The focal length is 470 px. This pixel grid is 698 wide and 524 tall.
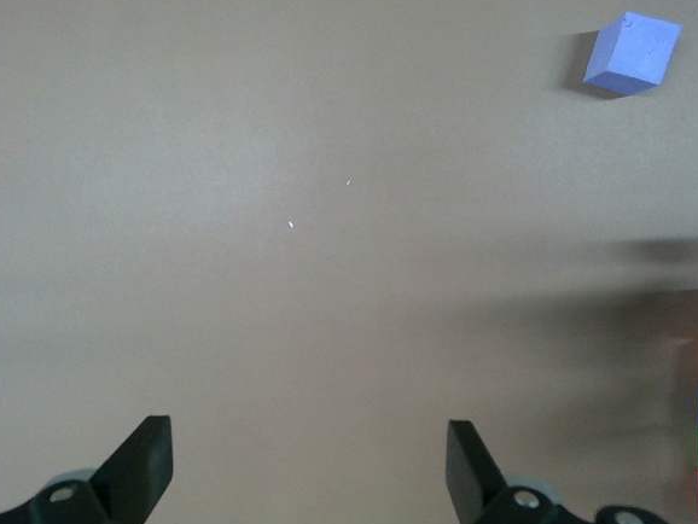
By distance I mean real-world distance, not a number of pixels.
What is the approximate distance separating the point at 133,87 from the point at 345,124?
27.1 centimetres

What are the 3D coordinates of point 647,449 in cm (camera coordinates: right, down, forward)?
(39.9, 25.1, 62.4)

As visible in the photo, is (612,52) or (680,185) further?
(680,185)

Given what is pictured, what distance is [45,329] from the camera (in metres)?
0.627

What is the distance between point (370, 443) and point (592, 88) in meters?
0.531

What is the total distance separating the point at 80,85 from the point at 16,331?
1.129 ft

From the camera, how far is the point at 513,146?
577mm

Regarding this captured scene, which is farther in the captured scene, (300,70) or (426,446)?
(426,446)

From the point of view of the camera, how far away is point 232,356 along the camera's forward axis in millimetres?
625

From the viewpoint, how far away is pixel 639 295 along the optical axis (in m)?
0.597

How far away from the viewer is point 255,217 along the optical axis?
0.598 metres

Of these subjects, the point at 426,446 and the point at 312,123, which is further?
the point at 426,446

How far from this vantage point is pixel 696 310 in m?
0.597

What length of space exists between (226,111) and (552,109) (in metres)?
0.398

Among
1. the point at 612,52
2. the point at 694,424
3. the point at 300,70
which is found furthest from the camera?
the point at 694,424

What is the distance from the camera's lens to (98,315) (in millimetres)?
622

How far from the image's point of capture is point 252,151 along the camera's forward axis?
586mm

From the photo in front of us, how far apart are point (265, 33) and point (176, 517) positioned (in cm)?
67.0

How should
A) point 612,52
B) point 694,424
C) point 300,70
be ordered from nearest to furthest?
1. point 612,52
2. point 300,70
3. point 694,424

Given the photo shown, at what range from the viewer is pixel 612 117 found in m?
0.568

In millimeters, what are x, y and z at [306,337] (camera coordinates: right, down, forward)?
(-57, 100, 618)

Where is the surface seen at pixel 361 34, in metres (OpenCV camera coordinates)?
(0.015, -0.273, 0.564)

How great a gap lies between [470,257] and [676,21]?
1.179ft
